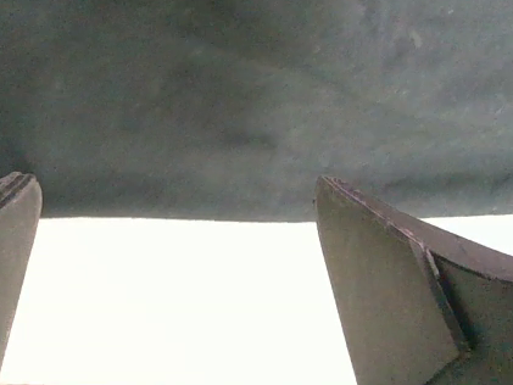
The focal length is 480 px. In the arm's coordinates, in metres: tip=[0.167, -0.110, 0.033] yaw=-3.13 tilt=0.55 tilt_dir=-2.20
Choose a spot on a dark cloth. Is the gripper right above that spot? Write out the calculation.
Dark cloth: pixel (169, 24)
Going straight down, the gripper lands at: (153, 156)
Error right in the image ≈ 0.006 m
Error up in the image ≈ 0.047 m
Image right, in the arm's axes = (cos(yaw), sin(yaw)) = (cos(-3.13), sin(-3.13)) = (-1.000, -0.012)
Image up, in the arm's axes = (-sin(yaw), cos(yaw)) = (0.012, -1.000)
Move = error right × image right + error up × image up = 0.006 × (-1.000, -0.012) + 0.047 × (0.012, -1.000) = (-0.005, -0.047) m
Goal = tip + move = (0.167, -0.110) + (-0.005, -0.047) = (0.162, -0.157) m
Distance to move = √((-0.005)² + (-0.047)²) = 0.047 m
Lined up (within 0.02 m)? 0.047 ≥ 0.02, so no
